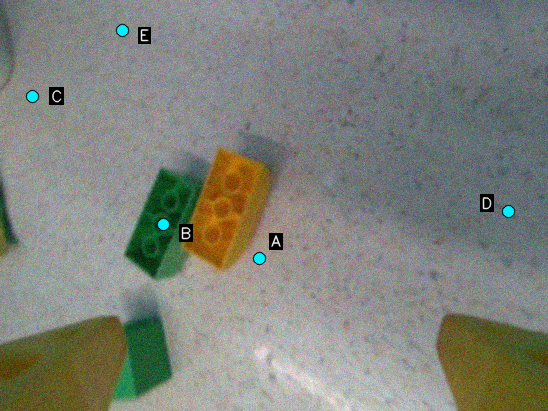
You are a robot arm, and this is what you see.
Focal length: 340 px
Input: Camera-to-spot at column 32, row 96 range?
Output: 305 mm
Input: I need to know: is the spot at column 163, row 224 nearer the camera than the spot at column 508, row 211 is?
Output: No
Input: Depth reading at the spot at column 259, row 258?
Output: 202 mm
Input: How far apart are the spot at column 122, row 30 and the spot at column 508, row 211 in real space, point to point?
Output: 291 mm
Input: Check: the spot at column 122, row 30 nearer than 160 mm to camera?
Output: No
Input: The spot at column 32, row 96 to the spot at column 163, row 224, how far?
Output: 210 mm
